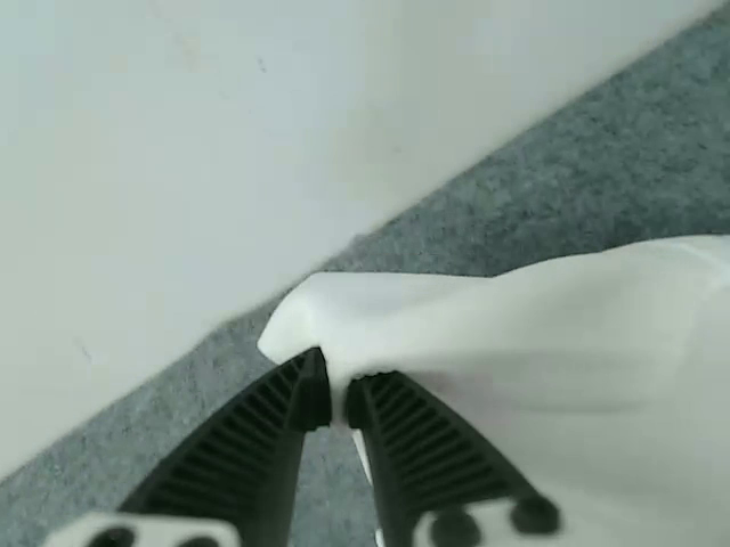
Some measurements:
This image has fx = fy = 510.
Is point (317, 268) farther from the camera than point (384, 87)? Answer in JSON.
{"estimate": true}

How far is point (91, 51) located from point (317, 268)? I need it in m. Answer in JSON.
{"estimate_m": 0.171}

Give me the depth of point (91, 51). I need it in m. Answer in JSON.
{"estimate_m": 0.198}

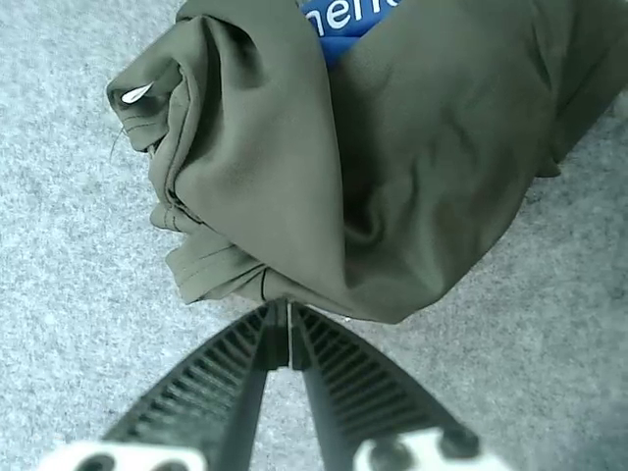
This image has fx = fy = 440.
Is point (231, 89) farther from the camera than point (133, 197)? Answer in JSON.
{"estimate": false}

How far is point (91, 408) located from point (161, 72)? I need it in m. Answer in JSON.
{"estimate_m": 0.248}

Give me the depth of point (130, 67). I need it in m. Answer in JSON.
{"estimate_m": 0.223}

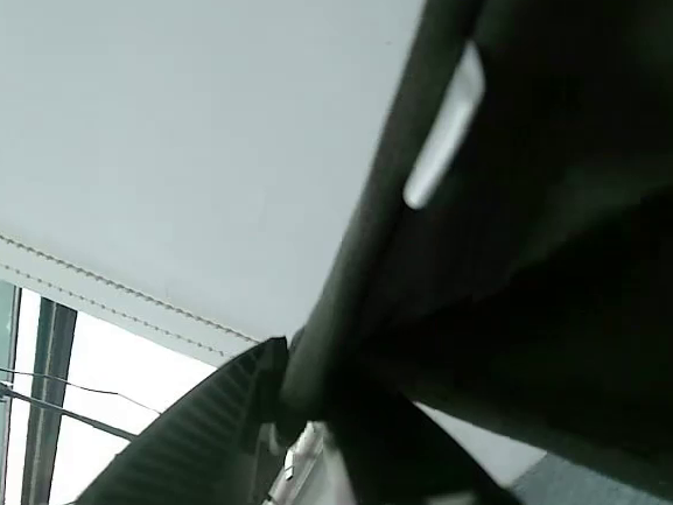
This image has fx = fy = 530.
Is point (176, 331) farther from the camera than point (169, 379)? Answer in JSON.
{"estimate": false}

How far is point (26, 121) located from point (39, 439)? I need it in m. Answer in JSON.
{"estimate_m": 3.047}

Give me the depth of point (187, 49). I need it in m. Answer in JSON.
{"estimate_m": 0.488}

